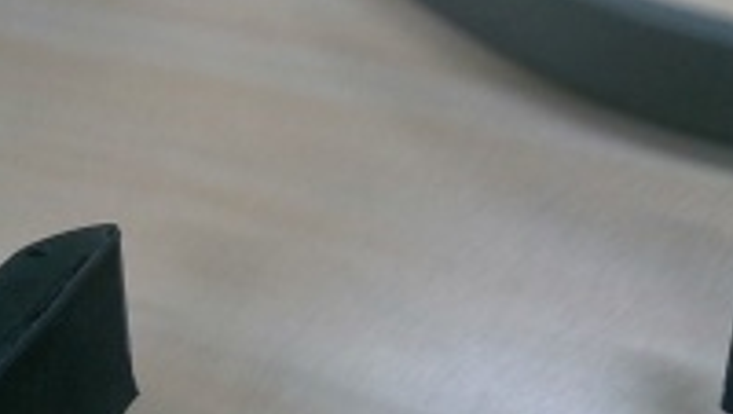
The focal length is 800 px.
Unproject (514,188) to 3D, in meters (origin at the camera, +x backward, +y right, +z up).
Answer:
(-0.136, 0.025, 0.003)

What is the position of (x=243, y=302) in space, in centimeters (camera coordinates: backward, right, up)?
(-13.0, -2.0, -1.6)

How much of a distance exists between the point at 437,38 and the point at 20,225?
0.277ft

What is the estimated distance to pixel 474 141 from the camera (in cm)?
14.2

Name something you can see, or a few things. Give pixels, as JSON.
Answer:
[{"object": "ring", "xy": [679, 49]}]

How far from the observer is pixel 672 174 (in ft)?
0.44

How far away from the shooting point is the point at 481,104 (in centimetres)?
14.5

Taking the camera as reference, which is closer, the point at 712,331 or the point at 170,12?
the point at 712,331

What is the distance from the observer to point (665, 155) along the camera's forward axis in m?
0.14

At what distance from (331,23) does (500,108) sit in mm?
38

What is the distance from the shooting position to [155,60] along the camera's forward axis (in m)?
0.16

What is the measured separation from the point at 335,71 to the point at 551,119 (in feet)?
0.14

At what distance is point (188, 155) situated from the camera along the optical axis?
0.476ft

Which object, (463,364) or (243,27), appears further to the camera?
(243,27)

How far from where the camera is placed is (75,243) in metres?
0.09

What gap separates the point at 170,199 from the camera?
0.461ft

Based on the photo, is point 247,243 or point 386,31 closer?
point 247,243
